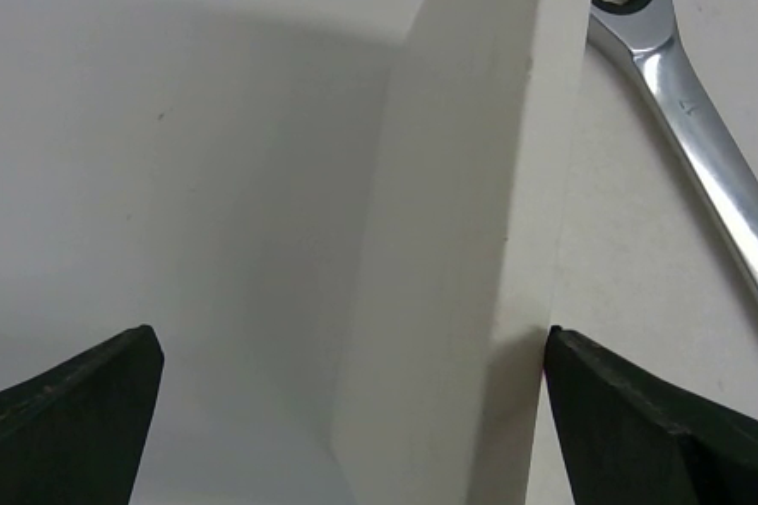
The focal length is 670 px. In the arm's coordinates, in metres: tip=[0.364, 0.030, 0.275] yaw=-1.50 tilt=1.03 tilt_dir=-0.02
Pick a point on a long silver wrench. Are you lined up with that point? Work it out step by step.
Long silver wrench: pixel (633, 35)
Spot straight below the gripper: (303, 354)
Offset right in the image ≈ 0.084 m
Offset up in the image ≈ 0.087 m
Image right, in the arm's axes = (cos(yaw), sin(yaw)) = (cos(-1.50), sin(-1.50)) = (0.071, -0.997)
Image up, in the arm's axes = (-sin(yaw), cos(yaw)) = (0.997, 0.071)
Move = offset right * image right + offset up * image up = 0.084 * (0.071, -0.997) + 0.087 * (0.997, 0.071) = (0.093, -0.078) m
Goal = tip + move = (0.364, 0.030) + (0.093, -0.078) = (0.457, -0.048) m
Length of the move = sqrt(0.093^2 + (-0.078)^2) = 0.121 m
Lined up (within 0.02 m)? 0.121 >= 0.02, so no
